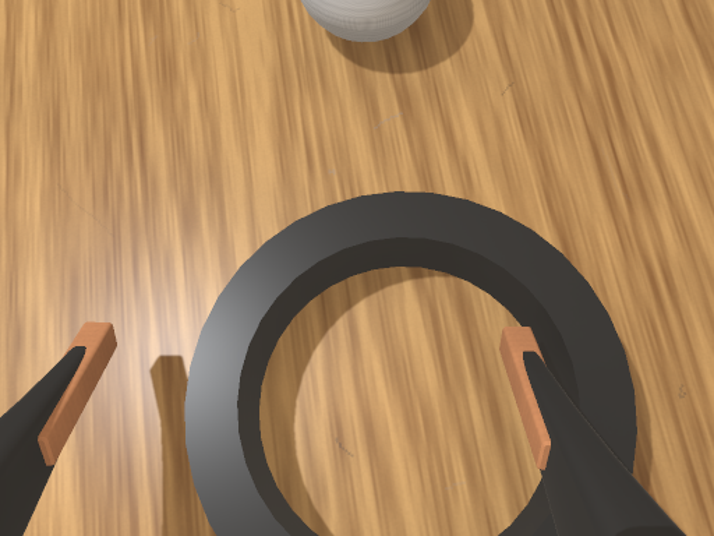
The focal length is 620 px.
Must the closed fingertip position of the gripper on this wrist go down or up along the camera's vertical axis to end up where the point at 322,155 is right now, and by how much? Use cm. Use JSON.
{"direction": "up", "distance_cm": 5.0}

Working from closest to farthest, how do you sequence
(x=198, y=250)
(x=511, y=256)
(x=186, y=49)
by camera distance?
(x=511, y=256), (x=198, y=250), (x=186, y=49)

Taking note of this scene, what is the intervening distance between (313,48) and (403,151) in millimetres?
46

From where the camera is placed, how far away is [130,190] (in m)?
0.184

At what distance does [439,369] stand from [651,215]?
7.3 cm

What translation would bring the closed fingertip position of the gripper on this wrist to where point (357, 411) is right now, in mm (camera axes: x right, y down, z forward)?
(12, 21, 13)

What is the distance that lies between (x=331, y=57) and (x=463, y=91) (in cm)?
4.2

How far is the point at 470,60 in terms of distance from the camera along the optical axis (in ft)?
0.626

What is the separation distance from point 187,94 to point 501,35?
9.9 centimetres

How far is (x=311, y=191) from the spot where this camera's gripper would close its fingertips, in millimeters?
50

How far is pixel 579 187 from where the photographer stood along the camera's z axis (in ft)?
0.579

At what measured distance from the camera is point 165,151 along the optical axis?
0.187 meters

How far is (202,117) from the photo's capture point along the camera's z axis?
0.624 ft

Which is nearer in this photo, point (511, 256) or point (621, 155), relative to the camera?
point (511, 256)

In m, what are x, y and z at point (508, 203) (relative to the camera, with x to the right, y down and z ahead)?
(0.043, -0.018, 0.176)

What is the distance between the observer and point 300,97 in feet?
0.624

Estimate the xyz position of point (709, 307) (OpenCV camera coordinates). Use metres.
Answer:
(0.093, 0.011, 0.165)

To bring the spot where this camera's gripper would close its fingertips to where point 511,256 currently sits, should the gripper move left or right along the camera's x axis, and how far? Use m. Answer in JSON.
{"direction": "right", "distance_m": 0.048}

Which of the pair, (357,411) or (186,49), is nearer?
(357,411)

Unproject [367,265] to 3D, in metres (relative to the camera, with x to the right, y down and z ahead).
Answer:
(0.003, -0.001, 0.168)

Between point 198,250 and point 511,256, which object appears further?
point 198,250

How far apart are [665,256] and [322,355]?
0.097m

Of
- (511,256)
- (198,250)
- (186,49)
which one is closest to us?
(511,256)

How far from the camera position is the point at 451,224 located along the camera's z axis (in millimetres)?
150

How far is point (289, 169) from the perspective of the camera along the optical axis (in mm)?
183

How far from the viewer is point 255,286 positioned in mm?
148

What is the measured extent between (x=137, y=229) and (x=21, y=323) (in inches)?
1.60
